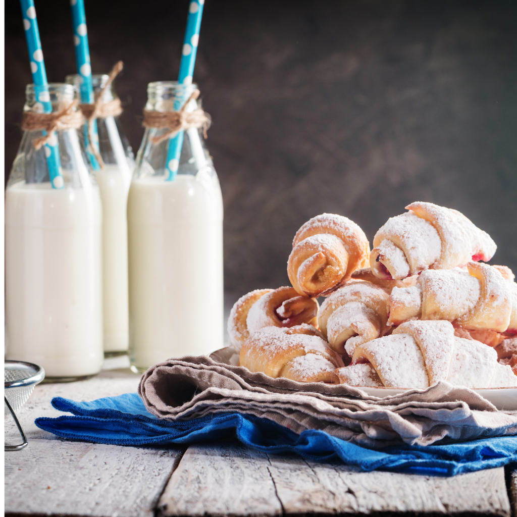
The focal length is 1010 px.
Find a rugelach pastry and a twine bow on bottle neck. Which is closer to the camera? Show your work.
Rugelach pastry: pixel (427, 242), depth ≈ 61.8 cm
Twine bow on bottle neck: pixel (102, 109), depth ≈ 80.4 cm
Depths: 61.8 < 80.4
Answer: rugelach pastry
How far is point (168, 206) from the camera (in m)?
0.744
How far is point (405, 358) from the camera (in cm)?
56.8
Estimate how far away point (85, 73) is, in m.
0.796
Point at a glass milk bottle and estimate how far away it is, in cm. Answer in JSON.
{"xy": [52, 255], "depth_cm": 72.2}
